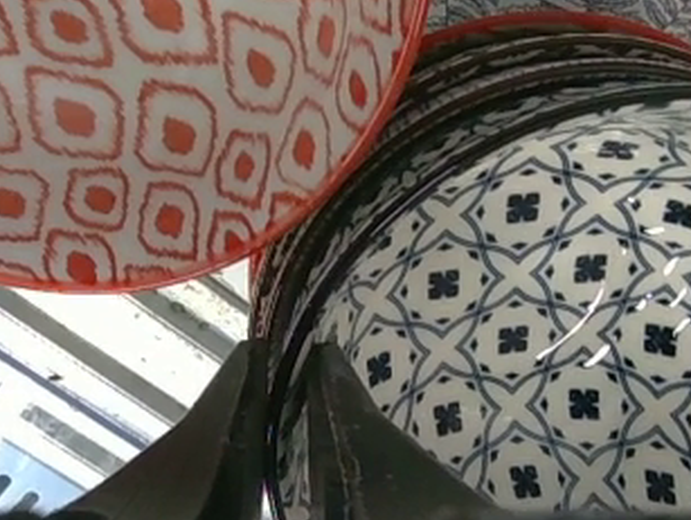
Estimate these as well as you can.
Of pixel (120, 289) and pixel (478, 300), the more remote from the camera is pixel (478, 300).
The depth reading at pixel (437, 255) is 0.17 m.
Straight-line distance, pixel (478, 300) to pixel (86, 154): 0.08 m.
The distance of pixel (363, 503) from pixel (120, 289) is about 0.07 m.
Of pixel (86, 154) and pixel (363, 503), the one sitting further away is pixel (86, 154).
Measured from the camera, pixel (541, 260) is 0.18 m away.
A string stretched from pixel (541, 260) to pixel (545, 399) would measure 0.03 m.
